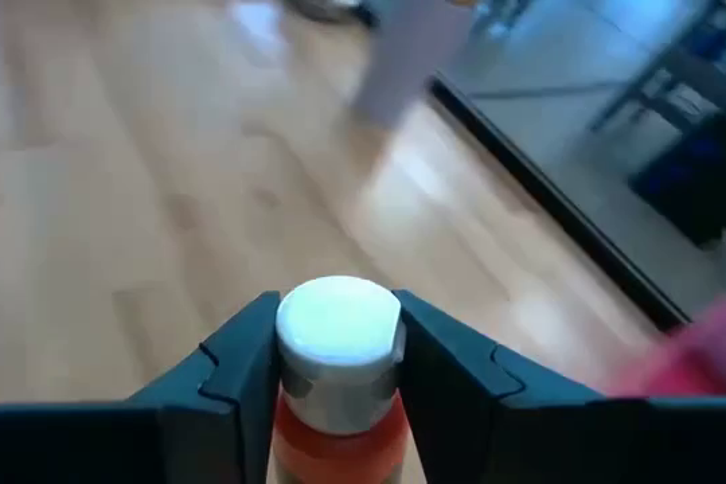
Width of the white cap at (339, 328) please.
2.4 cm.
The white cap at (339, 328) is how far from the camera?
8.7 cm.
